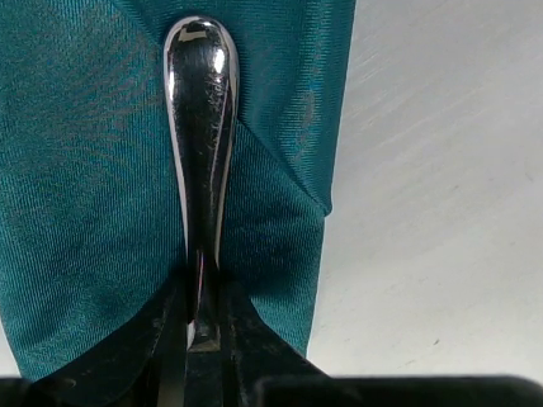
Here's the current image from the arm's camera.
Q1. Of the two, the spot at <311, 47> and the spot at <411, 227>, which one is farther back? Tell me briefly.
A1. It's the spot at <411, 227>.

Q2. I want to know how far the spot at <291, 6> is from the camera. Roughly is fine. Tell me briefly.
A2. About 114 mm.

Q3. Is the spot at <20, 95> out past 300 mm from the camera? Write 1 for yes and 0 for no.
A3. 0

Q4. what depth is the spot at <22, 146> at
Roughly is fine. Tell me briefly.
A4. The depth is 118 mm.

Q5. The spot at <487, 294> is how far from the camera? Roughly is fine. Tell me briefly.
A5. Maybe 185 mm.

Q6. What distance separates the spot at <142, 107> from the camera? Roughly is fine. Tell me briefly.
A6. It's about 120 mm away.

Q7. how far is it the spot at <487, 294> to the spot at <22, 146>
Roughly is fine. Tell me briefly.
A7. It's about 162 mm.

